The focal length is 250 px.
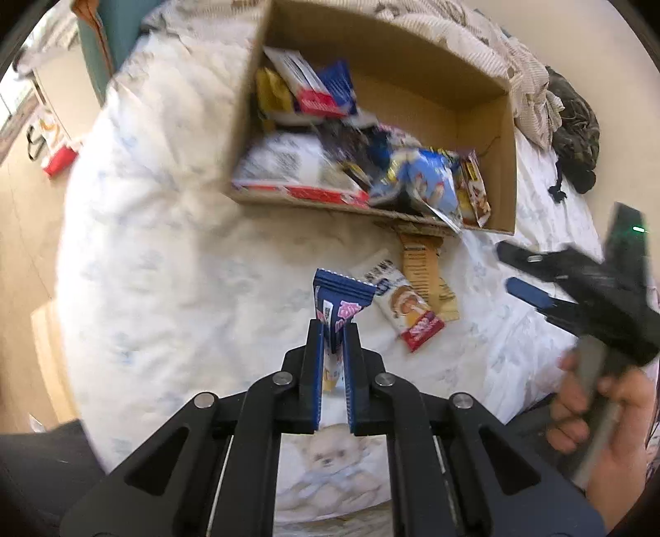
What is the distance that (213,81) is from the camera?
26.3cm

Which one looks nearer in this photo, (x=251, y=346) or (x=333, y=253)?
(x=251, y=346)

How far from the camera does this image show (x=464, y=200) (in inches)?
9.73

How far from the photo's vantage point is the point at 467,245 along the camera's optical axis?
0.967 feet

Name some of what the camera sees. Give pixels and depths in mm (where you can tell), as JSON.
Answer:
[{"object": "tan packet", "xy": [425, 271], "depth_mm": 242}, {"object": "cardboard box", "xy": [506, 136], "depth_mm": 215}, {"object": "white-and-red bar", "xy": [406, 311], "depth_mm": 228}, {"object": "dark blue snack bar", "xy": [341, 298]}]

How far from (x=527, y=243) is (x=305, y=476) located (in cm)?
43.8

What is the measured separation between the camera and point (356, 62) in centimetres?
21.9

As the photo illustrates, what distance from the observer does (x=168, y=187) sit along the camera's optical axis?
0.206 m

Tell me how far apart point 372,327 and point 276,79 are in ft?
0.788

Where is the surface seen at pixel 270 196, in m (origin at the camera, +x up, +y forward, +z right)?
(0.048, 0.172, -0.043)

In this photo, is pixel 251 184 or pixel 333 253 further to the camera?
pixel 333 253

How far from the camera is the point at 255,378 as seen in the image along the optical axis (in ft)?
0.604

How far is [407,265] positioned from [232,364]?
0.613 feet

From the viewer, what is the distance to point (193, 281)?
191mm

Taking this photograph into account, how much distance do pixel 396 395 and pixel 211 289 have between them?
178mm

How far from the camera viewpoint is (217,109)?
25.1 centimetres

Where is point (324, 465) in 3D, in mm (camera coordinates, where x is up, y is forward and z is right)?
(-175, 171, -7)

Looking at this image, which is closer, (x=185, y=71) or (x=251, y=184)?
(x=251, y=184)
